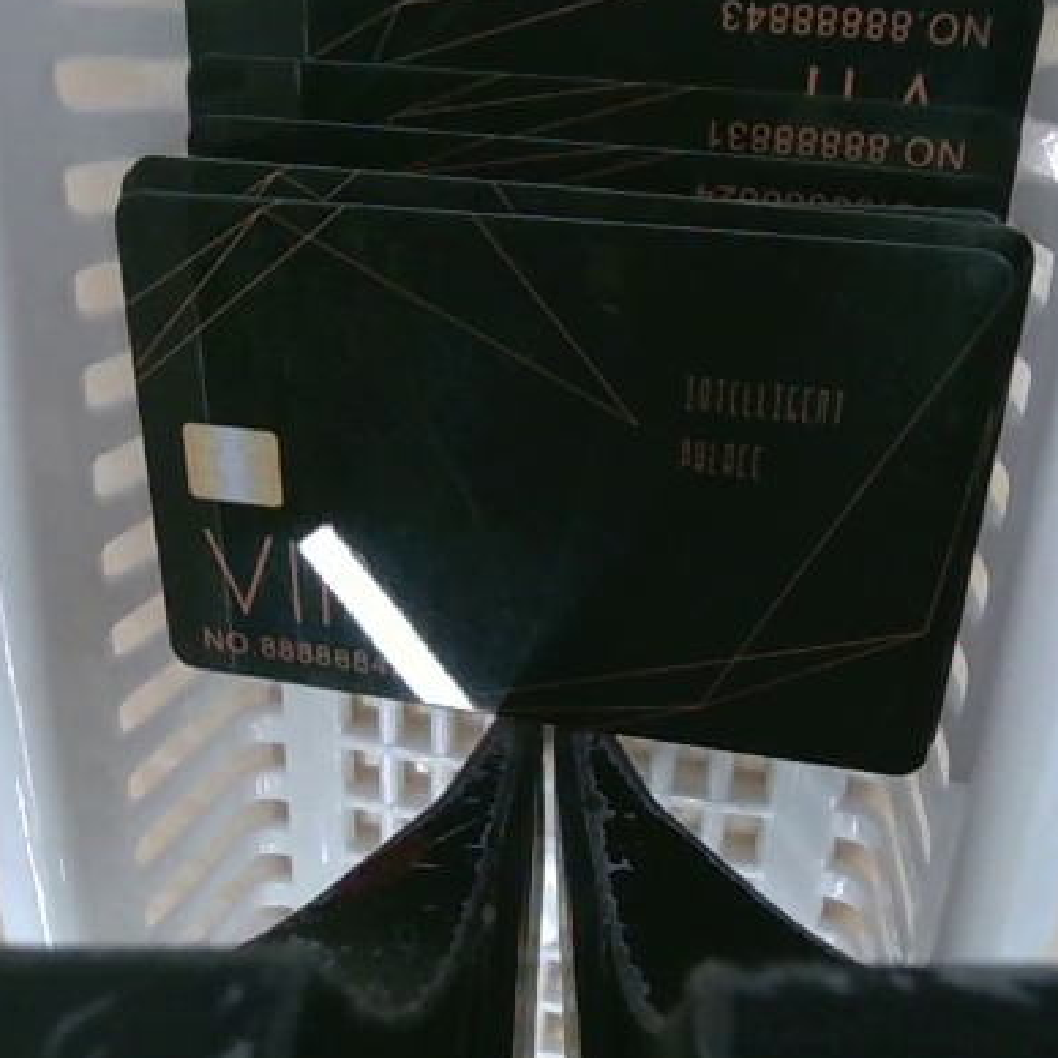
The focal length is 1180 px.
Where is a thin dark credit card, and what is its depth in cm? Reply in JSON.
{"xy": [568, 459], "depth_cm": 11.7}
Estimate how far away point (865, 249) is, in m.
0.10
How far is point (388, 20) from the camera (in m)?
0.12
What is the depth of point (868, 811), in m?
0.15
